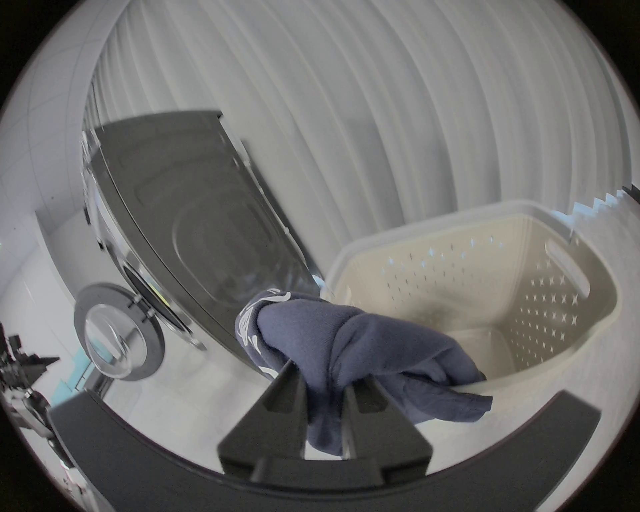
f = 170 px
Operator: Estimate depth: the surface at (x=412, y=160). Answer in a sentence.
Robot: The depth at the surface at (x=412, y=160) is 48.2 centimeters.
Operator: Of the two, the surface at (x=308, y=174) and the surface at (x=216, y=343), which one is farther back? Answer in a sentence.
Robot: Comparing how far the surface at (x=308, y=174) and the surface at (x=216, y=343) are from the camera, the farther is the surface at (x=308, y=174).
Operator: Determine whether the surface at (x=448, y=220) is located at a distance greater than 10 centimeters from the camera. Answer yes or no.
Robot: yes
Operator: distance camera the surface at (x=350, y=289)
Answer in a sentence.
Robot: The distance from the camera to the surface at (x=350, y=289) comes out to 31.9 centimeters.
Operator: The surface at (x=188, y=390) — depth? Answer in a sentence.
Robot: Relative to the camera, the surface at (x=188, y=390) sits at a depth of 62.4 centimeters.
